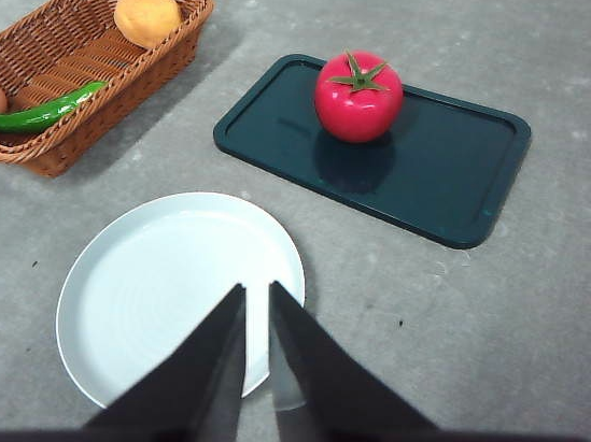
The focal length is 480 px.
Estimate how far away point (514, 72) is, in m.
0.51
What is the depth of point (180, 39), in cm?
50.2
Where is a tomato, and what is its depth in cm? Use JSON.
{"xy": [357, 96], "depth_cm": 41.5}
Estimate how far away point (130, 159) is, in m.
0.48
